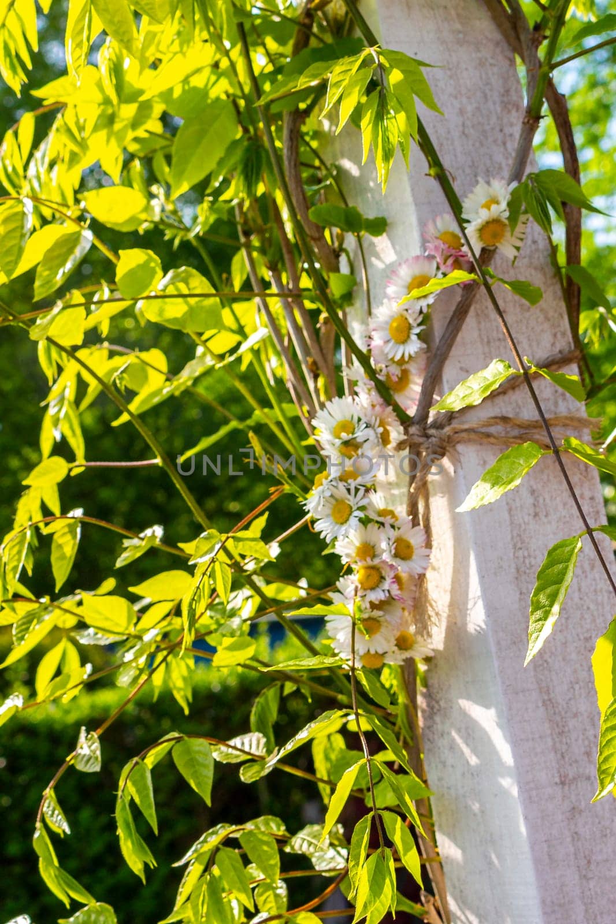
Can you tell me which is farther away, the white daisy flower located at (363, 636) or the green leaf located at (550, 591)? the white daisy flower
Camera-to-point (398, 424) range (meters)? about 0.485 m
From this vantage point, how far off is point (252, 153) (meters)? about 0.523 m
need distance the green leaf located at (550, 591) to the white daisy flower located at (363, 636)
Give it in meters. about 0.117 m
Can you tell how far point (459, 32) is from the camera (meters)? about 0.504 m
